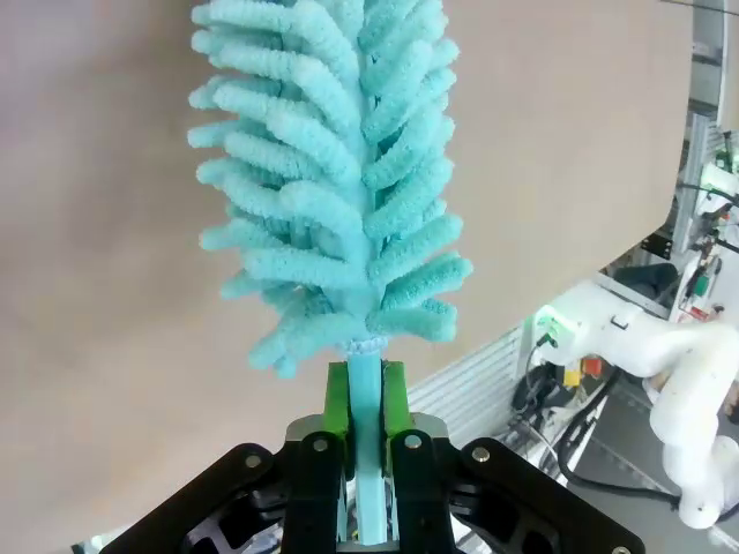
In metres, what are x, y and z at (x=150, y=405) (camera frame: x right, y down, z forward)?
(-0.141, 0.080, 0.250)

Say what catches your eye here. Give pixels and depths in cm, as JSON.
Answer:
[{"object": "fluffy teal duster", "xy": [335, 173], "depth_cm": 9.9}]

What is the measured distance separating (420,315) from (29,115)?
0.202m

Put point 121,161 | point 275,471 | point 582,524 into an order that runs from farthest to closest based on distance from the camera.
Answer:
point 121,161, point 275,471, point 582,524

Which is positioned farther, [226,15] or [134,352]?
[134,352]

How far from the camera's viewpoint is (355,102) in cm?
9.8

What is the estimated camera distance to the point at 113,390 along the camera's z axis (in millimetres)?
230

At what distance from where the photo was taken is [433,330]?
0.372 feet

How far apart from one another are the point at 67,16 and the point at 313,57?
0.518 ft

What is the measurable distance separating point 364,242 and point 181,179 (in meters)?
0.147

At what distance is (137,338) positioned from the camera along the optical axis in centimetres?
22.9

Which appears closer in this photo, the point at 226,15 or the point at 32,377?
the point at 226,15

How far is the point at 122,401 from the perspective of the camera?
236mm

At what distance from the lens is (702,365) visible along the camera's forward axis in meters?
0.578

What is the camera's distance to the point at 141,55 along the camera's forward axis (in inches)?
6.64

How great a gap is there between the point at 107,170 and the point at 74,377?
0.127 meters

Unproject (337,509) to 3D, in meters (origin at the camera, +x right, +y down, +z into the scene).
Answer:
(-0.005, 0.047, 0.079)

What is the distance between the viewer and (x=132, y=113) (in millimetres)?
179
